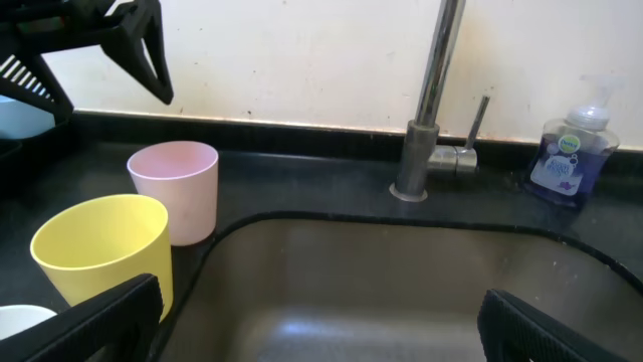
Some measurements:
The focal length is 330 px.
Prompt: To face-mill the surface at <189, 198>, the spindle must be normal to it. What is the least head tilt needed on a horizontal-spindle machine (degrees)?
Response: 5

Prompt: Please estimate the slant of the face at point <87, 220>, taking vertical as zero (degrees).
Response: 17

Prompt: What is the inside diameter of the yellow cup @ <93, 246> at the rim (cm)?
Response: 7.1

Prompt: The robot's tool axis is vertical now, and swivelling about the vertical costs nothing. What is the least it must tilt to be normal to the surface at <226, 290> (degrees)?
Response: 86

